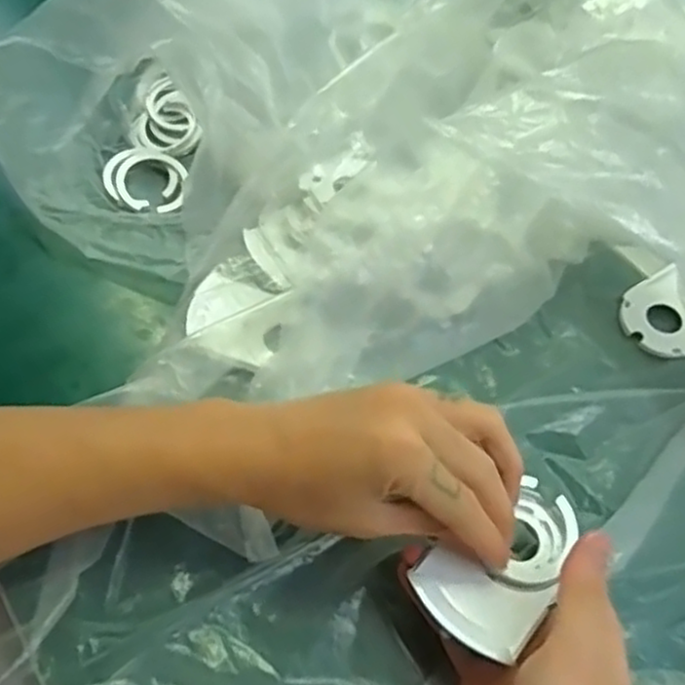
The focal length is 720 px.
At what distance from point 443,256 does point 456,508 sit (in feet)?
0.558

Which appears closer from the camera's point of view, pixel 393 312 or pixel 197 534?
pixel 197 534

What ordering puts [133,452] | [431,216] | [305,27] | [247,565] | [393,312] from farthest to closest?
[305,27]
[393,312]
[431,216]
[247,565]
[133,452]

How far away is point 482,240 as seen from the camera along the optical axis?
1.395 feet

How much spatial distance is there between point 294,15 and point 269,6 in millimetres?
22

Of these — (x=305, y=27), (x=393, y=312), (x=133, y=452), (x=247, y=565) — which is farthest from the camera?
(x=305, y=27)

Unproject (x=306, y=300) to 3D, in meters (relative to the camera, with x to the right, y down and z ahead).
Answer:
(-0.021, -0.025, 0.422)

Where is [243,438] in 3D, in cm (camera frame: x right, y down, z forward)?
(-4.5, 4.4, 32.6)

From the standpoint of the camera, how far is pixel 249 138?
473 millimetres

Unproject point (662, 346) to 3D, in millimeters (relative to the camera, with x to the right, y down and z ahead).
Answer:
(208, 2, 478)

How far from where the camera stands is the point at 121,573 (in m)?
0.360

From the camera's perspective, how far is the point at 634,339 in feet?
1.579

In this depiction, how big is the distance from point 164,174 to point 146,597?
29.7 centimetres

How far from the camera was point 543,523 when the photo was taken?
0.362 m

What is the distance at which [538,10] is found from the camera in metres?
0.581

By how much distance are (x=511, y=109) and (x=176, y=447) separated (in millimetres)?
250

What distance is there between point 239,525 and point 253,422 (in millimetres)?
70

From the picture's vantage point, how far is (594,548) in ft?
1.033

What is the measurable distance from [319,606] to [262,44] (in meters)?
0.400

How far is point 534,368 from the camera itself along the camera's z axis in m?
0.455

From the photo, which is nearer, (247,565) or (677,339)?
(247,565)

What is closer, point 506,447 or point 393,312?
point 506,447

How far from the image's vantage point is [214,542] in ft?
1.211
